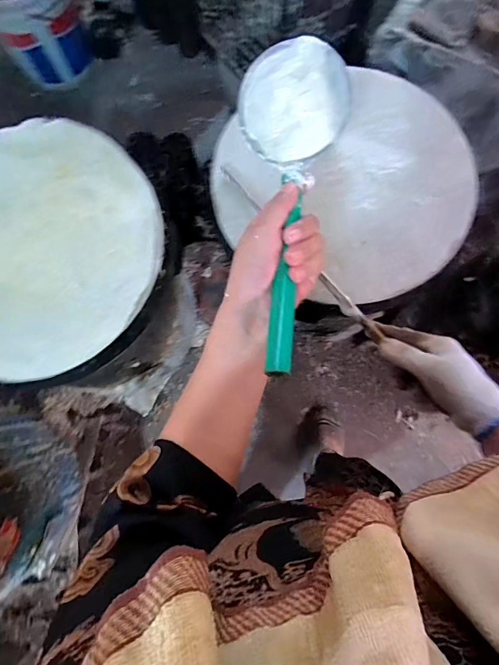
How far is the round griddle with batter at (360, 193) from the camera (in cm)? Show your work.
Endpoints: (209, 186), (479, 186)
Real size: about 40.5 cm
Apparent size = 479 - 209 = 270 px
Focal length: about 390 px
Depth = focal length * real size / apparent size = 390 * 40.5 / 270 = 58.5 cm
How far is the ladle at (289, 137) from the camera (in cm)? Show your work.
Endpoints: (289, 39), (289, 373)
Real size: about 29.8 cm
Apparent size = 373 - 39 = 334 px
Depth = focal length * real size / apparent size = 390 * 29.8 / 334 = 34.8 cm
